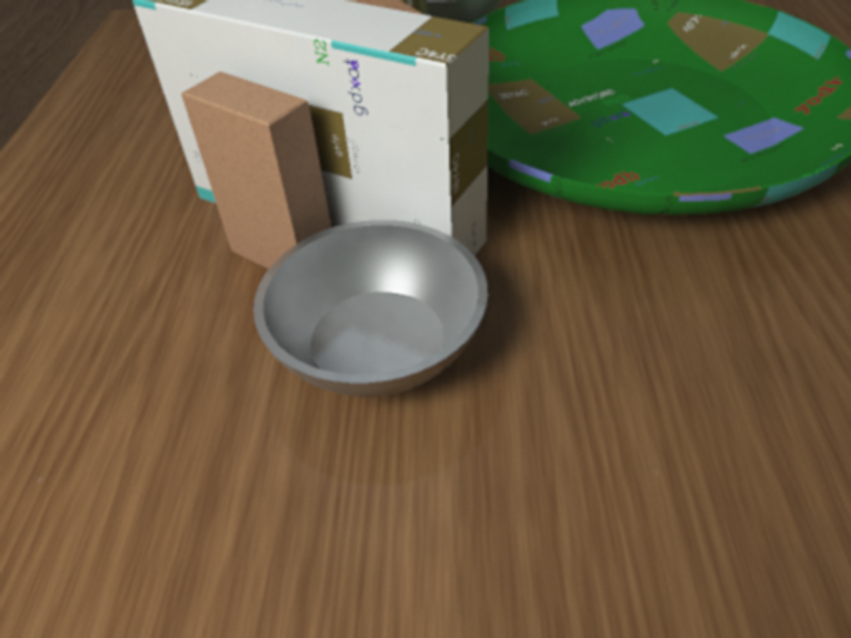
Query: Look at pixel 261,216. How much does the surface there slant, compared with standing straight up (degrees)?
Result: 0
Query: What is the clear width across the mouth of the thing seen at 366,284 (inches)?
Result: 3.3
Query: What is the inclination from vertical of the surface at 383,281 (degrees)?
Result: 38
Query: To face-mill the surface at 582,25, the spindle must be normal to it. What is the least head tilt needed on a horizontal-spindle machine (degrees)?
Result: 58
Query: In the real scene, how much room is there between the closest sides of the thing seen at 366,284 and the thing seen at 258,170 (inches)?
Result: 0.2
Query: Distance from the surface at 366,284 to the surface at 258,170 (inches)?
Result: 2.7
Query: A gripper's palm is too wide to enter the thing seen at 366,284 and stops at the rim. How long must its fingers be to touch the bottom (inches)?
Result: 1.0
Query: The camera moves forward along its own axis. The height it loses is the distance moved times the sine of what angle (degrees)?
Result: 46
